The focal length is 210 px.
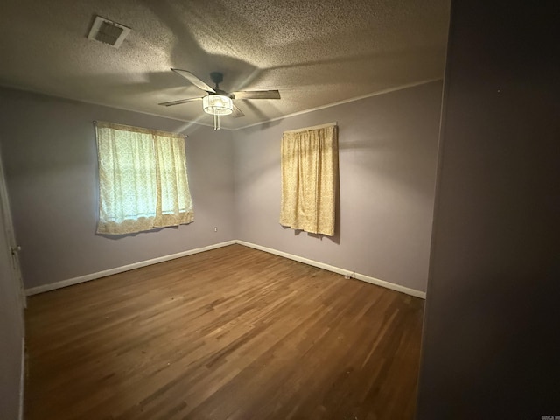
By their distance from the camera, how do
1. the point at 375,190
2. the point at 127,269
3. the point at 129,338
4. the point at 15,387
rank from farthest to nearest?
the point at 127,269 > the point at 375,190 > the point at 129,338 > the point at 15,387

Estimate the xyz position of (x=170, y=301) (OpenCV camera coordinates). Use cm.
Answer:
(-128, 107, 243)

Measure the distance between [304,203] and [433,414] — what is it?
284 cm

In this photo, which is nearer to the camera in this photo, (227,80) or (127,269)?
(227,80)

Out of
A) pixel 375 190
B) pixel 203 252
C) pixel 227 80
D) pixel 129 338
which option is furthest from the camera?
pixel 203 252

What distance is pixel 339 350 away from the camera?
5.64 feet

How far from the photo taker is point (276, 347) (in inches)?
68.6

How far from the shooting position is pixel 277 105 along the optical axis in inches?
120

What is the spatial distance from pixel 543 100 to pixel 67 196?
4.10 metres

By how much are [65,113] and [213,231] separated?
2.72 meters

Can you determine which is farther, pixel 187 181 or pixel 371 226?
pixel 187 181

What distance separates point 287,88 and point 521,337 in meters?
2.73

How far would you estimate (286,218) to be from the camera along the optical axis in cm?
372

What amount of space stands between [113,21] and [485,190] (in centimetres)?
228

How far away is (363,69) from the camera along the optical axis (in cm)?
208

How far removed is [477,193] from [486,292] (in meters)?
0.29

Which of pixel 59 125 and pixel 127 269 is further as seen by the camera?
pixel 127 269

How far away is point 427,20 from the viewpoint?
1.43 metres

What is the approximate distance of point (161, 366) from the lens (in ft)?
5.14

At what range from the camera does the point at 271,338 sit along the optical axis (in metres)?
1.85

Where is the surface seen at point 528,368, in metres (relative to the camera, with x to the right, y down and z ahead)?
(0.67, 0.43, 0.56)

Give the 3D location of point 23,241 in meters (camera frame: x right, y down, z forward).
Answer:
(-3.06, 0.38, 2.48)

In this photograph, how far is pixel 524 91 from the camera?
538 mm
